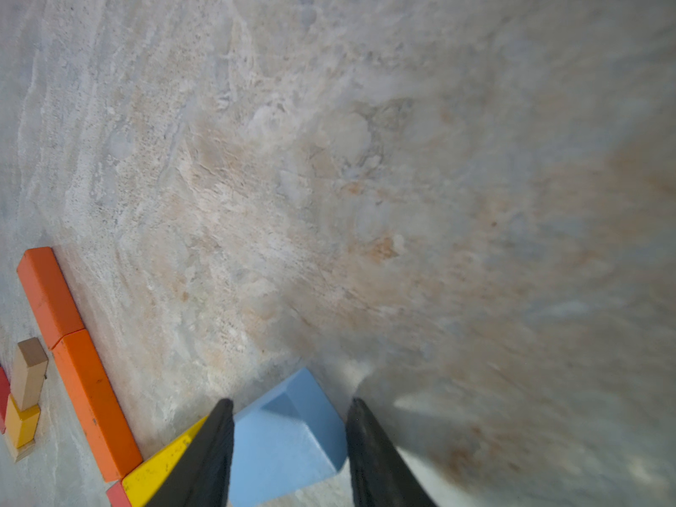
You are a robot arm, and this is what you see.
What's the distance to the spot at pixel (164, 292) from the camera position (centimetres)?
about 12.9 centimeters
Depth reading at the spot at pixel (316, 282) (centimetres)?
about 9.8 centimeters
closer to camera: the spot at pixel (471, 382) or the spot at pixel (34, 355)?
the spot at pixel (471, 382)
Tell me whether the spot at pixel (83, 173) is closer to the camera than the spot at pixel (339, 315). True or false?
false
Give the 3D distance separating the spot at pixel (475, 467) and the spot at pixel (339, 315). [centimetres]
about 5.5 centimeters
